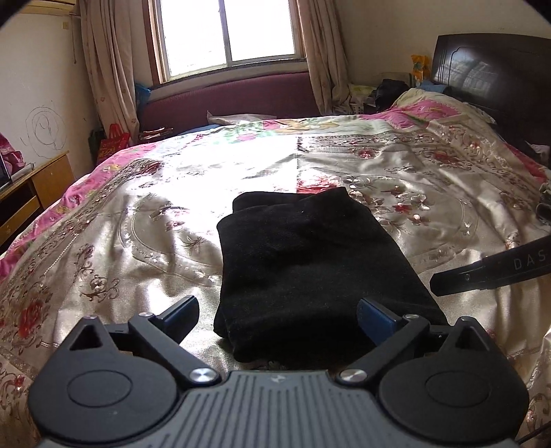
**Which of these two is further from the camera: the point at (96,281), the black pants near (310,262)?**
The point at (96,281).

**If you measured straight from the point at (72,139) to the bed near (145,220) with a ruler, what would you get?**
Roughly 2159 millimetres.

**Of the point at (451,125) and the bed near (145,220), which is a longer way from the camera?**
The point at (451,125) lies farther out.

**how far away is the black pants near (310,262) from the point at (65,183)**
roughly 1595 millimetres

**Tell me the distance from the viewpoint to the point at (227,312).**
About 197 millimetres from the camera.

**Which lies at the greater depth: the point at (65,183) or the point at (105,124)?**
The point at (105,124), by depth.

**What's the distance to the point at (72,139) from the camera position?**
It's about 1639 millimetres away.

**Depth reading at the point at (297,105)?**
Its depth is about 1993 millimetres.

